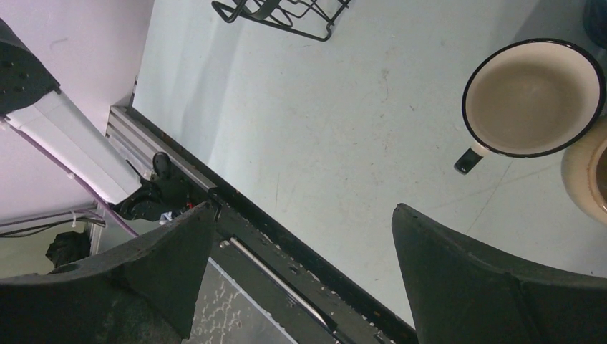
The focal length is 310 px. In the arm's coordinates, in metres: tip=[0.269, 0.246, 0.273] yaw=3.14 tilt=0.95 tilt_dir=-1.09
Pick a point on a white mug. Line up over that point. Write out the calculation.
White mug: at (534, 93)
Going straight down, the gripper lands at: (422, 169)
Error right in the image ~ 0.105 m
Error up in the image ~ 0.080 m
Image right, in the arm's axes = (cos(yaw), sin(yaw)) = (cos(3.14), sin(3.14)) = (-1.000, 0.002)
Image up, in the arm's axes = (-sin(yaw), cos(yaw)) = (-0.002, -1.000)
Move = error right * image right + error up * image up = 0.105 * (-1.000, 0.002) + 0.080 * (-0.002, -1.000) = (-0.105, -0.080) m
New position = tip + move = (0.269, 0.246) + (-0.105, -0.080) = (0.164, 0.166) m
Distance to move = sqrt((-0.105)**2 + (-0.080)**2) = 0.132 m
Lined up before moving (within 0.02 m)? 0.132 >= 0.02, so no
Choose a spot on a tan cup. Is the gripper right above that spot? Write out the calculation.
Tan cup: at (585, 159)
Going straight down, the gripper lands at: (422, 169)
Error right in the image ~ 0.134 m
Error up in the image ~ 0.019 m
Image right, in the arm's axes = (cos(yaw), sin(yaw)) = (cos(3.14), sin(3.14)) = (-1.000, 0.002)
Image up, in the arm's axes = (-sin(yaw), cos(yaw)) = (-0.002, -1.000)
Move = error right * image right + error up * image up = 0.134 * (-1.000, 0.002) + 0.019 * (-0.002, -1.000) = (-0.134, -0.019) m
New position = tip + move = (0.269, 0.246) + (-0.134, -0.019) = (0.135, 0.227) m
Distance to move = sqrt((-0.134)**2 + (-0.019)**2) = 0.135 m
Lined up (within 0.02 m)? 0.135 >= 0.02, so no
